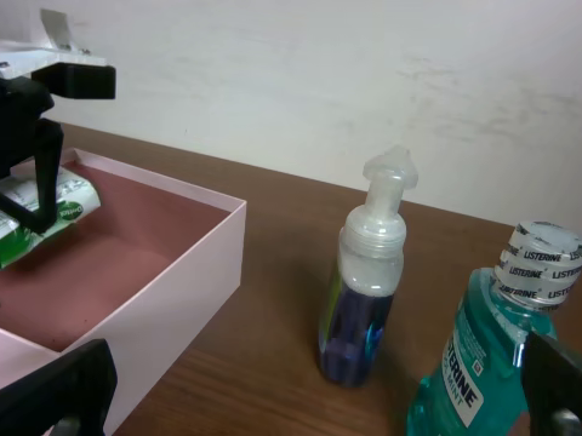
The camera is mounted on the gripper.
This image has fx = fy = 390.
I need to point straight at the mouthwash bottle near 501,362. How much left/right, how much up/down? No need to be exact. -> right 4 in / down 2 in
